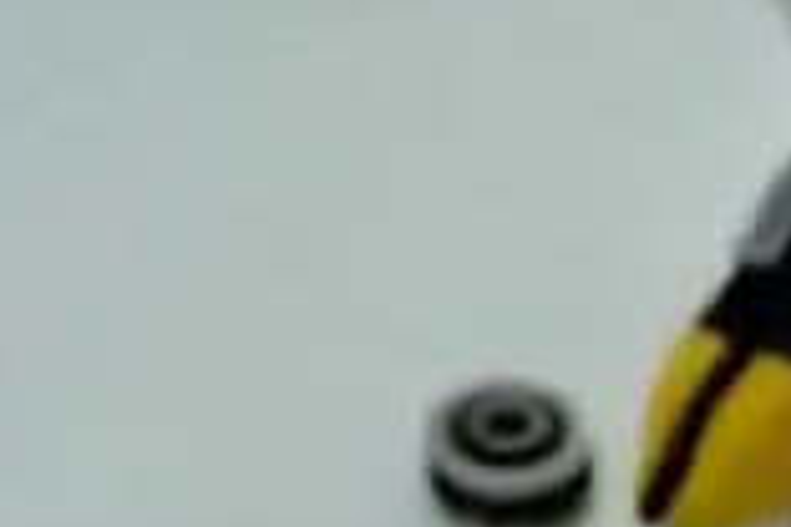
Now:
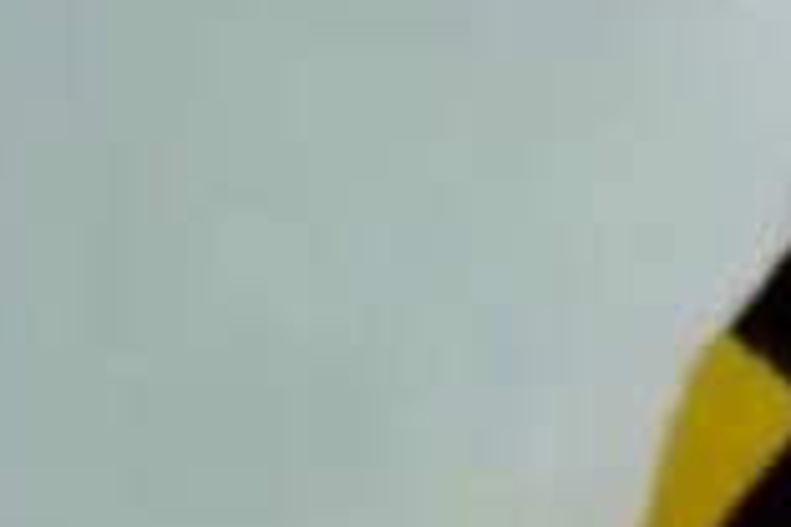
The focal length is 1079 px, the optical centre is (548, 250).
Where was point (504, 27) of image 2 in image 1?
[572, 126]
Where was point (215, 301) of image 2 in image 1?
[375, 247]
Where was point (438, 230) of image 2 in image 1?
[510, 227]
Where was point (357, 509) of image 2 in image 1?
[441, 344]
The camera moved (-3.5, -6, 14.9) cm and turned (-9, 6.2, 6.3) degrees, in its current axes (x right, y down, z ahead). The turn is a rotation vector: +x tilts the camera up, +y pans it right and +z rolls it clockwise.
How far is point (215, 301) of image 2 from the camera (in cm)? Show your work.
Match in image 1: (375, 247)
Lens distortion: too large to triangulate
Estimated depth ≈ 20.8 cm
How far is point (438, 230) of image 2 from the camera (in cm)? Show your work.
Match in image 1: (510, 227)
Lens distortion: small
Corrected for the turn = (510, 227) rotated by (9, -6.2, -6.3) degrees = (379, 66)
Shift in y = 66 − 230 = -164 px
Pixels from centre = 66 − 250 = -184 px
Depth = (focal length × move down − pixels from centre × move ahead) / shift = (1079 × (-6) − (-184) × 14.9) / (-164) = (-6474 − (-2741.6)) / (-164) = -3732.4 / (-164) = 22.8 cm
